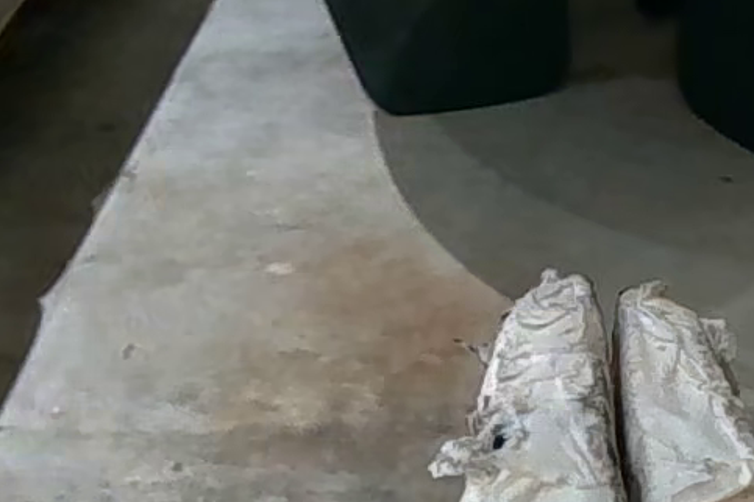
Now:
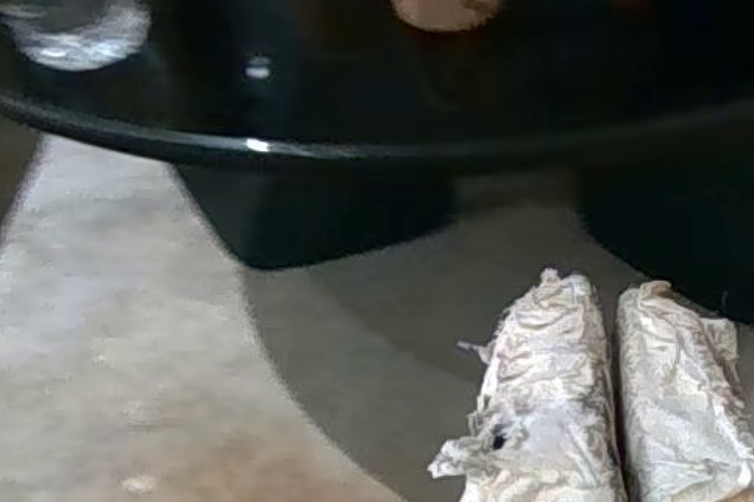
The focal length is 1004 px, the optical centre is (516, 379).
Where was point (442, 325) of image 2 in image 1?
[547, 166]
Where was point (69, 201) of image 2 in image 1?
[231, 52]
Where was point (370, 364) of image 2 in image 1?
[482, 192]
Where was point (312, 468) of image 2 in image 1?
[426, 267]
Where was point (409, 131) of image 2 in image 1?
out of view
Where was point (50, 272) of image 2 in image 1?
[212, 105]
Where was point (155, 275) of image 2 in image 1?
[301, 113]
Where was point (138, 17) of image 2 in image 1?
out of view
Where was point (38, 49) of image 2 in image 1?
out of view
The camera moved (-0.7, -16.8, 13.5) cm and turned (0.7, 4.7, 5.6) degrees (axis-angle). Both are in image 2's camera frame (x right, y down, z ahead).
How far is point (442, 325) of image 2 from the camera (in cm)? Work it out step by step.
In image 1: (547, 166)
Lens distortion: small
Corrected for the turn = (547, 166) rotated by (-0.7, -4.7, -5.6) degrees = (444, 180)
Parallax in y = 180 - 325 = -145 px
Pixels from centre = 180 - 379 = -199 px
Depth = (focal length * move down - pixels from centre * move ahead) / parallax = (1004 * (-16.8) - (-199) * 13.5) / (-145) = (-16867.2 - (-2686.5)) / (-145) = -14180.7 / (-145) = 97.8 cm
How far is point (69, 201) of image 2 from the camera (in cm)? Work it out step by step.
In image 1: (231, 52)
Lens distortion: small
Corrected for the turn = (231, 52) rotated by (-0.7, -4.7, -5.6) degrees = (110, 91)
Parallax in y = 91 - 201 = -110 px
Pixels from centre = 91 - 379 = -288 px
Depth = (focal length * move down - pixels from centre * move ahead) / parallax = (1004 * (-16.8) - (-288) * 13.5) / (-110) = (-16867.2 - (-3888)) / (-110) = -12979.2 / (-110) = 118.0 cm
